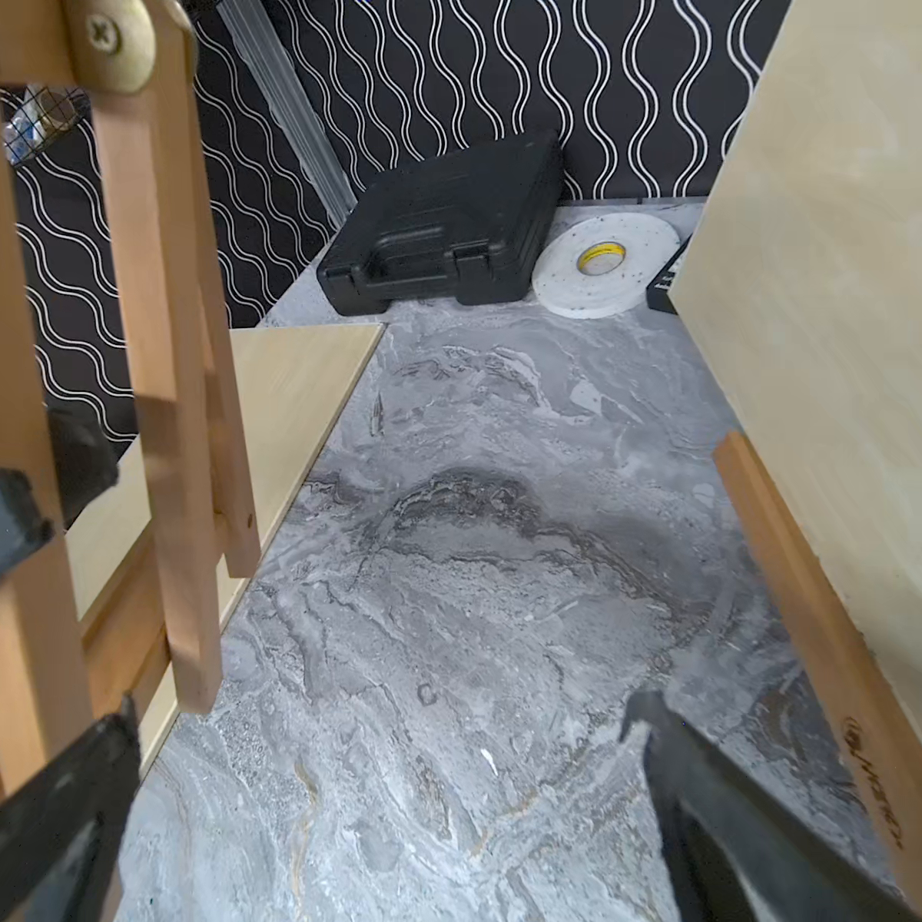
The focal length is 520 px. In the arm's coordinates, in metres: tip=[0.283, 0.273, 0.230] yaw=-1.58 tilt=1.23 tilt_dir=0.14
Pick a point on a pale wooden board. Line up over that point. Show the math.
Pale wooden board: at (916, 290)
Where the gripper would land: (582, 875)
Error right in the image: about 0.169 m
Error up in the image: about 0.135 m
Image right, in the arm's axes = (cos(yaw), sin(yaw)) = (cos(-1.58), sin(-1.58)) = (-0.009, -1.000)
Image up, in the arm's axes = (-sin(yaw), cos(yaw)) = (1.000, -0.009)
Move = error right * image right + error up * image up = 0.169 * (-0.009, -1.000) + 0.135 * (1.000, -0.009) = (0.133, -0.170) m
Goal = tip + move = (0.283, 0.273) + (0.133, -0.170) = (0.416, 0.103) m
Distance to move = sqrt(0.133^2 + (-0.170)^2) = 0.216 m
Already lined up (within 0.02 m)? 0.216 >= 0.02, so no
